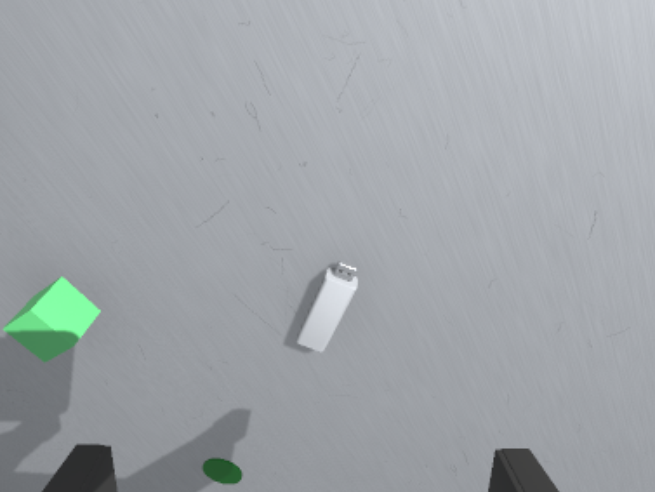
- farther-by the coin at (x=223, y=472) vs the surface at (x=384, y=239): 4.4in
- sensor-to-plug at (x=327, y=306) distance: 8.3in
- lens-to-surface at (x=516, y=341) distance: 8.5in
- the block at (x=52, y=320) distance from viewpoint: 8.8in
- the surface at (x=605, y=35) depth value: 5.9in
